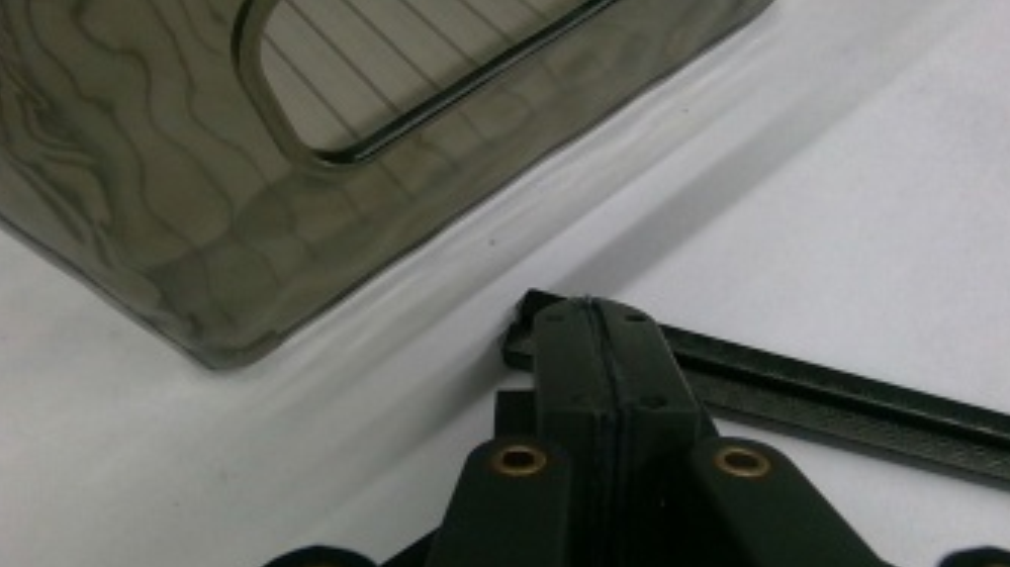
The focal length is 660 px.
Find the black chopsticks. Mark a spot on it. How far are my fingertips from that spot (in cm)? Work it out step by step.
Where the fingertips would meet: at (586, 355), depth ≈ 11.4 cm
Black chopsticks: at (859, 404), depth ≈ 9.9 cm
Ahead = object depth - fingertip depth = 9.9 - 11.4 = -1.5 cm
Right of the fingertips ≈ 4.0 cm
Down from the fingertips ≈ 0.7 cm
Total distance = √(ahead² + right² + down²) = √((-1.5)² + 4.0² + 0.7²) = 4.3 cm
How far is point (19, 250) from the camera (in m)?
0.139
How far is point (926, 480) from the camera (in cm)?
10.8
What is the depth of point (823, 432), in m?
0.094
